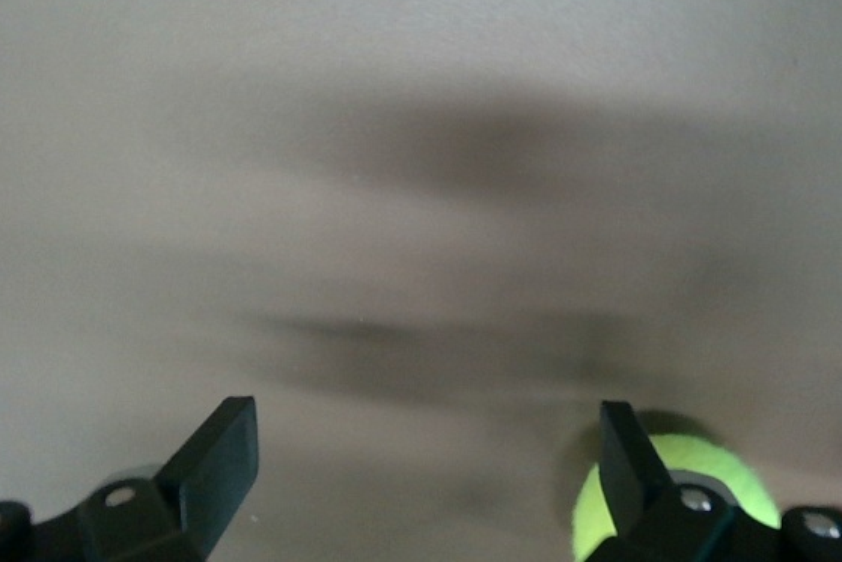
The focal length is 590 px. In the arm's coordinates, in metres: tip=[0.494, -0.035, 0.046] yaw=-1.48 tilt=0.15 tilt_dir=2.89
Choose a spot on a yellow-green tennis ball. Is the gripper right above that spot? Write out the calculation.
Yellow-green tennis ball: pixel (687, 452)
Spot straight below the gripper: (448, 331)
Error right in the picture ≈ 0.085 m
Error up in the picture ≈ -0.039 m
Picture right, in the arm's axes = (cos(yaw), sin(yaw)) = (cos(-1.48), sin(-1.48)) = (0.091, -0.996)
Picture up, in the arm's axes = (-sin(yaw), cos(yaw)) = (0.996, 0.091)
Move = error right * picture right + error up * picture up = 0.085 * (0.091, -0.996) + (-0.039) * (0.996, 0.091) = (-0.031, -0.088) m
Goal = tip + move = (0.494, -0.035) + (-0.031, -0.088) = (0.463, -0.123) m
Distance to move = sqrt((-0.031)^2 + (-0.088)^2) = 0.093 m
Lined up (within 0.02 m)? 0.093 >= 0.02, so no
